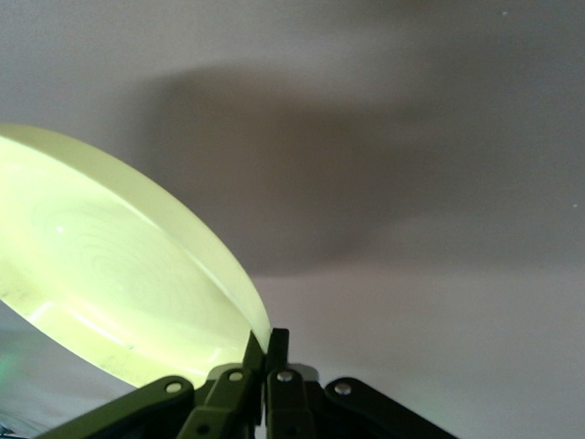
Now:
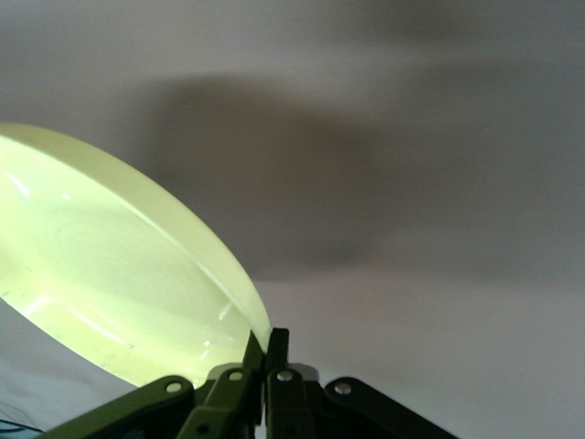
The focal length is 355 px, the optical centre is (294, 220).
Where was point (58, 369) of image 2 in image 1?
[82, 388]
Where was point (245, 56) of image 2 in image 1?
[193, 68]
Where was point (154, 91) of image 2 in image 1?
[118, 112]
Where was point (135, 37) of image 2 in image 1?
[92, 63]
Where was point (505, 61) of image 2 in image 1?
[438, 40]
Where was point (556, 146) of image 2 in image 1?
[506, 118]
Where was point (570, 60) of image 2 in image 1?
[501, 31]
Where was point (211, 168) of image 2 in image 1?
[183, 179]
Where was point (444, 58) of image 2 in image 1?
[379, 45]
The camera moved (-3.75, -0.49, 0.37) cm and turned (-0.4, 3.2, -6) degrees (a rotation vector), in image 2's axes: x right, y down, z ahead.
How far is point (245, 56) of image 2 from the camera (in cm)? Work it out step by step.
In image 1: (193, 68)
Lens distortion: small
Without the rotation = (193, 68) rotated by (0.4, -3.2, 6) degrees = (188, 52)
Shift in x = 188 − 245 = -57 px
Pixels from centre = 188 − 294 = -106 px
Depth = (focal length × move right − pixels from centre × move ahead) / shift = (355 × (-3.75) − (-106) × 0.37) / (-57) = (-1331.25 − (-39.22)) / (-57) = -1292.03 / (-57) = 22.7 cm
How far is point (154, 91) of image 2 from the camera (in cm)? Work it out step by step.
In image 1: (118, 112)
Lens distortion: small
Without the rotation = (118, 112) rotated by (0.4, -3.2, 6) degrees = (105, 87)
Shift in x = 105 − 154 = -49 px
Pixels from centre = 105 − 294 = -189 px
Depth = (focal length × move right − pixels from centre × move ahead) / shift = (355 × (-3.75) − (-189) × 0.37) / (-49) = (-1331.25 − (-69.93)) / (-49) = -1261.32 / (-49) = 25.7 cm
